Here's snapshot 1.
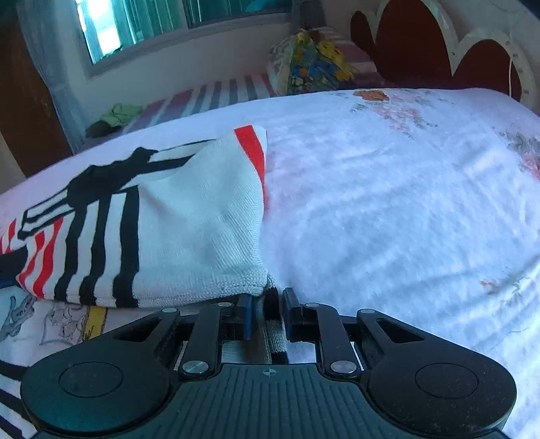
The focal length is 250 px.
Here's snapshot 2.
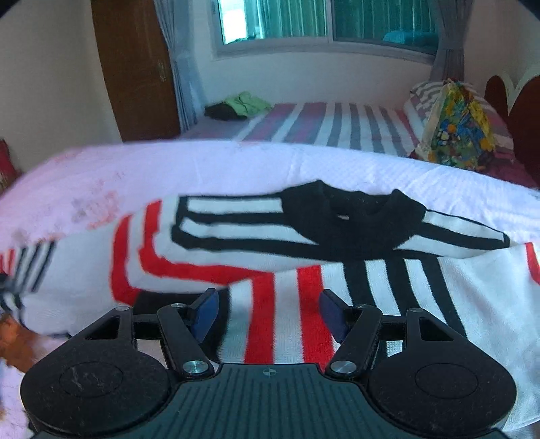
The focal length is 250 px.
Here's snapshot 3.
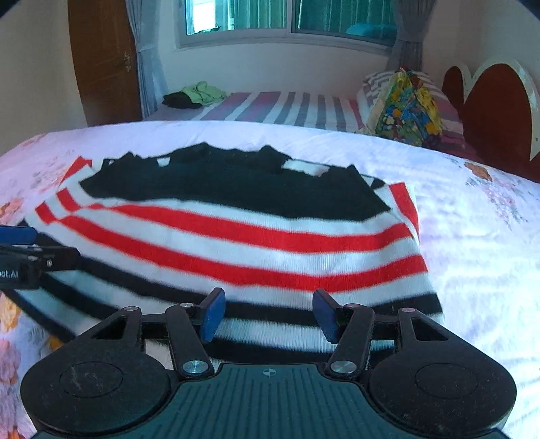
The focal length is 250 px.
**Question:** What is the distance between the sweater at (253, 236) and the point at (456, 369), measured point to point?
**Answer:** I'd say 16.6 cm.

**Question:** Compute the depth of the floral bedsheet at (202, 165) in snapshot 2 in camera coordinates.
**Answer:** Maybe 36.5 cm.

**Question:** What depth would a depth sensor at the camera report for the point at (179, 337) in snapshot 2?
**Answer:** The camera is 7.1 cm from the point at (179, 337) in snapshot 2.

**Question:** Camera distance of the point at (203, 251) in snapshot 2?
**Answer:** The camera is 22.6 cm from the point at (203, 251) in snapshot 2.

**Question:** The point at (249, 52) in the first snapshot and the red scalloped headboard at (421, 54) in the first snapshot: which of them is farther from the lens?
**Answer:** I think the point at (249, 52) in the first snapshot.

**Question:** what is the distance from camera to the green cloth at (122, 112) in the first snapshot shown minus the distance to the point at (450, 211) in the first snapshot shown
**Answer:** Estimated 108.3 cm.

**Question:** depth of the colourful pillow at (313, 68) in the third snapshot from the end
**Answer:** It's roughly 92.3 cm from the lens.

